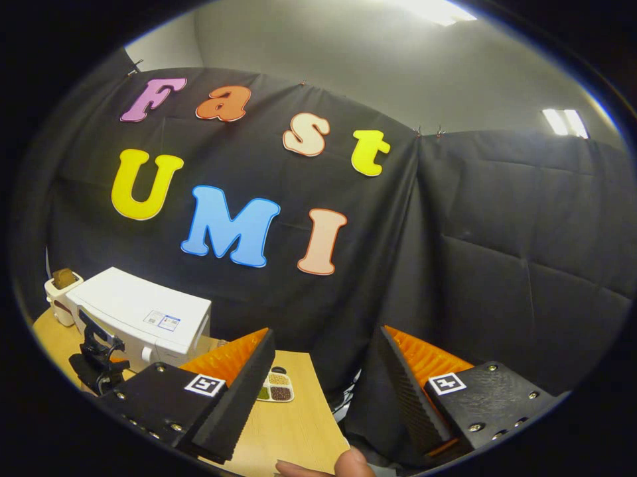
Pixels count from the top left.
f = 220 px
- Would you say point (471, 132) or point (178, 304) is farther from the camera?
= point (471, 132)
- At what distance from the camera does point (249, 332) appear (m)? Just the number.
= 0.761
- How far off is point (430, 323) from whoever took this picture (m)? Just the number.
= 0.689
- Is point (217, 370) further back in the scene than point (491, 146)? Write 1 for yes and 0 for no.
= 0
